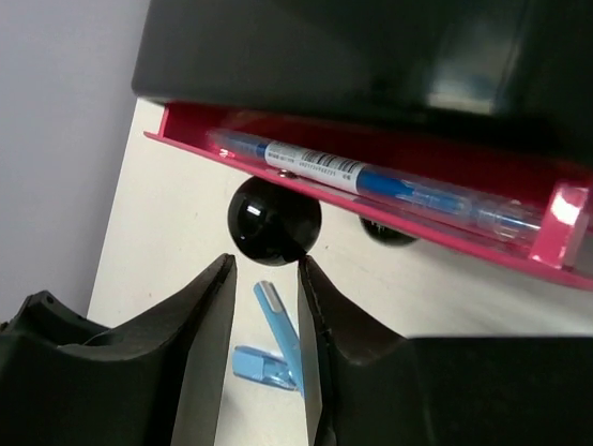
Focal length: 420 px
**Question:** distance from camera to point column 517, row 283 (millimeters)?
**Answer:** 221

**Question:** Tell me how far it is between point column 396, row 326 and point column 284, row 305. [millimeters]
**Answer:** 115

**Question:** Distance from camera to point column 396, row 326 minus distance to point column 303, row 25: what is it (millimeters)?
**Answer:** 185

**Question:** Which sits further from the lens, point column 284, row 305 or point column 199, row 226?
**Answer:** point column 199, row 226

**Question:** Okay, point column 407, row 246 versus point column 32, row 18: which one's closer to the camera?
**Answer:** point column 407, row 246

**Question:** Can you estimate how far point column 32, row 18 is from point column 517, row 283 (millimeters)?
**Answer:** 763

**Question:** what is distance between point column 407, row 246 and point column 303, row 25
[millimeters]
**Answer:** 205

